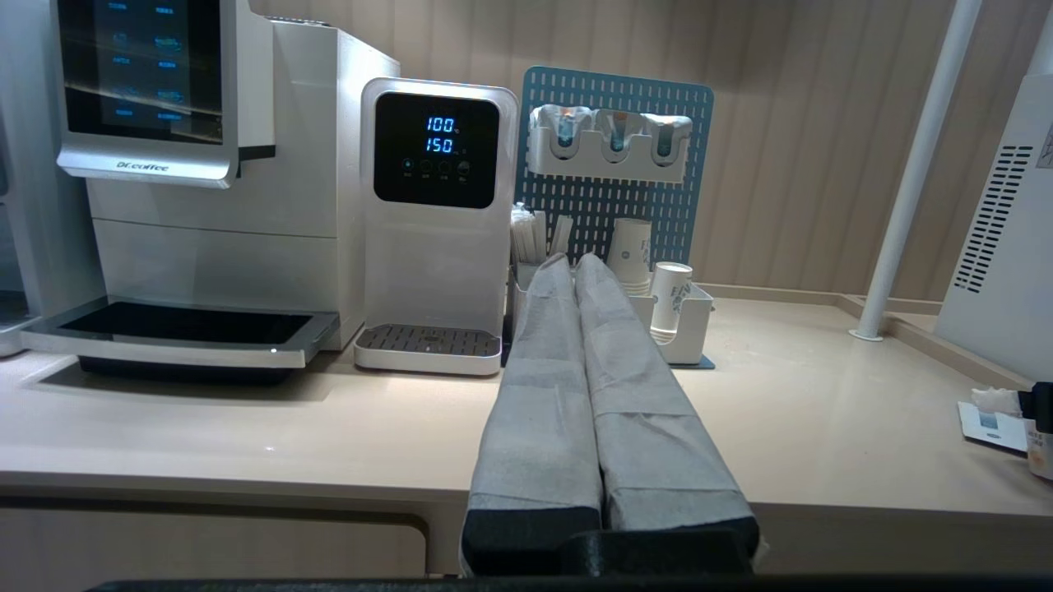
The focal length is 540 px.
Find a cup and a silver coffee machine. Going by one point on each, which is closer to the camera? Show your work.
Cup: pixel (670, 284), depth ≈ 75.4 cm
Silver coffee machine: pixel (210, 91), depth ≈ 51.2 cm
Comparison: 51.2 < 75.4
Closer to the camera: silver coffee machine
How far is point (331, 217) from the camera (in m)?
0.65
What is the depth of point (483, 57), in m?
1.00
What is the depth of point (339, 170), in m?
0.64
